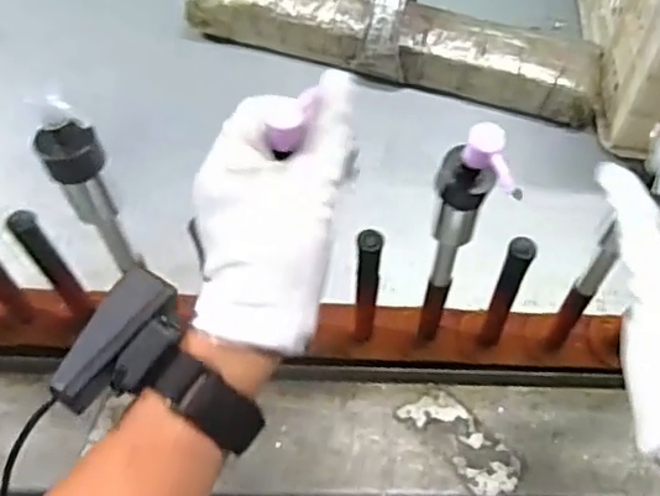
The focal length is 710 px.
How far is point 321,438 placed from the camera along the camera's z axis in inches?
21.22

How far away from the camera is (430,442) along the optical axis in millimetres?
533

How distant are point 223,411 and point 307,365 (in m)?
0.202

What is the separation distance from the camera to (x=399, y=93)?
71.6cm

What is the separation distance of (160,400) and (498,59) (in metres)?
0.477

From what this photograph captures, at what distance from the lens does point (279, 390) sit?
1.841 feet

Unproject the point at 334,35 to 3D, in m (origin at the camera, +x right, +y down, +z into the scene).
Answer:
(0.007, -0.211, 0.700)

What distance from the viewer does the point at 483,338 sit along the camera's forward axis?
0.539 m

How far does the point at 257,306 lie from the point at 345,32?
0.428 meters

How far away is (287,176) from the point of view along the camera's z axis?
1.138 ft

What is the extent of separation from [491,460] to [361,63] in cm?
39.4

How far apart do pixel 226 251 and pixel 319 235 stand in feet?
0.148

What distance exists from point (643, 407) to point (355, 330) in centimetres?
25.4

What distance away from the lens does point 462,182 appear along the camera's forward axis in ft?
1.223

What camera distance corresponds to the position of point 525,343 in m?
0.551

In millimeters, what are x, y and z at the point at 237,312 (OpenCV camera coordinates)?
(-42, 30, 352)

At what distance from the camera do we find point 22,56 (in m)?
0.765

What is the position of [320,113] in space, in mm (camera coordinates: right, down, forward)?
(-3, -68, 356)
